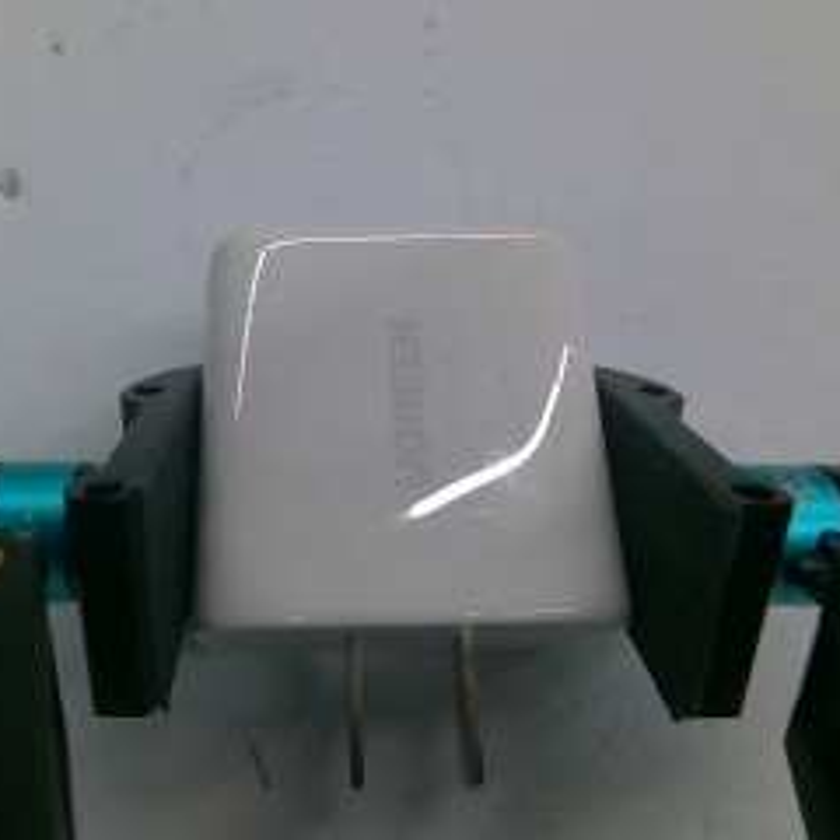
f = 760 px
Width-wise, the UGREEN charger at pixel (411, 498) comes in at 42 mm.
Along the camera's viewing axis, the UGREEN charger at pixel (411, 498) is 78 mm out.
